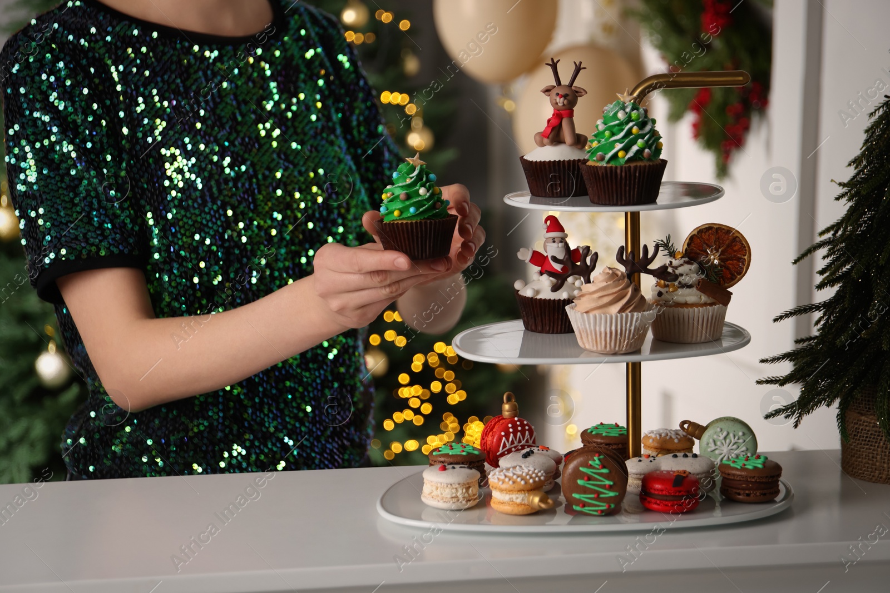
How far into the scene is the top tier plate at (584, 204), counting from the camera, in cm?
95.2 cm
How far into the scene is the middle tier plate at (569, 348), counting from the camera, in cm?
92.4 cm
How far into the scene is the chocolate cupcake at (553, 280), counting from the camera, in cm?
99.2 cm
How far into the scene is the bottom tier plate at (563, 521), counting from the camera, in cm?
86.5 cm
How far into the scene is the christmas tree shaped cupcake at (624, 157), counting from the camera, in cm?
95.7 cm
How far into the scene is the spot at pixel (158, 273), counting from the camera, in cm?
104.8 cm
